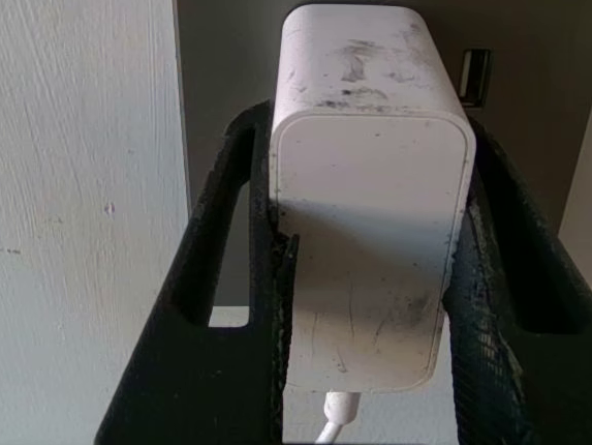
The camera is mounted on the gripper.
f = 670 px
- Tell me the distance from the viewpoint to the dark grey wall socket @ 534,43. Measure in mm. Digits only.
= 131
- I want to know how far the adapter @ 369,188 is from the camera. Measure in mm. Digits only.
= 98
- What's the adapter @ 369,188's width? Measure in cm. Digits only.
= 2.8
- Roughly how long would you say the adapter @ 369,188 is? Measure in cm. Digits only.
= 7.0
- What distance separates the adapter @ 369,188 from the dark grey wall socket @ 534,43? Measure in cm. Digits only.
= 5.6
